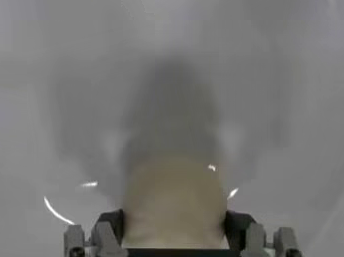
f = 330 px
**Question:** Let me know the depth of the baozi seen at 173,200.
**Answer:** 21.4 centimeters from the camera.

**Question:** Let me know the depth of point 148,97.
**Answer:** 23.4 centimeters from the camera.

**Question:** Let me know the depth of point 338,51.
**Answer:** 24.2 centimeters from the camera.

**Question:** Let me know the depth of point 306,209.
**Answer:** 25.1 centimeters from the camera.

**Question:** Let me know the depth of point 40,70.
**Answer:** 22.1 centimeters from the camera.

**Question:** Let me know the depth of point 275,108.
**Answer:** 24.4 centimeters from the camera.

